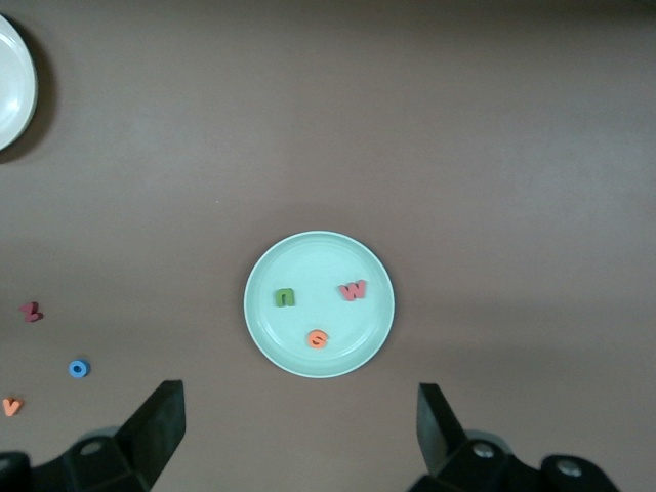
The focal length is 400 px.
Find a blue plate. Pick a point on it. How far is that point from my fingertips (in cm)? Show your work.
Where the fingertips would meet: at (304, 392), depth ~ 16.4 cm
Blue plate: at (294, 296), depth ~ 54.3 cm
Ahead = object depth - fingertip depth = 54.3 - 16.4 = 37.9 cm
Right of the fingertips ~ -3.8 cm
Down from the fingertips ~ 0.7 cm
Straight-line distance = sqrt(ahead**2 + right**2 + down**2) = sqrt(37.9**2 + (-3.8)**2 + 0.7**2) = 38.1 cm
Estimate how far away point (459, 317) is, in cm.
54.8
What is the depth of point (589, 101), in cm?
52.0
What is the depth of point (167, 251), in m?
0.545
